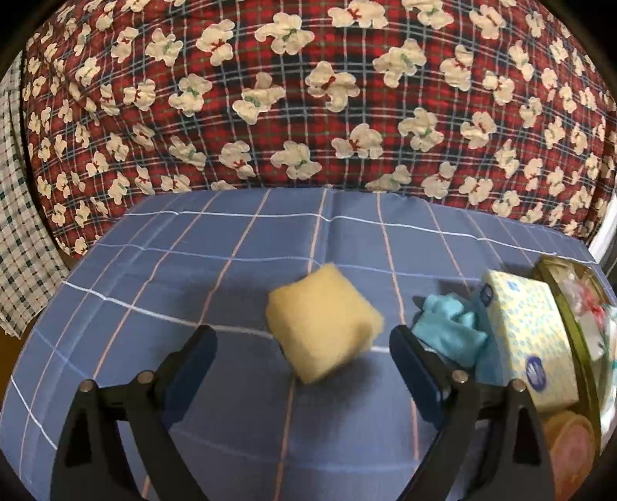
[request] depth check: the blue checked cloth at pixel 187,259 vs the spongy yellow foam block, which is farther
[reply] The blue checked cloth
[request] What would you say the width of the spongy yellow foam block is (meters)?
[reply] 0.064 metres
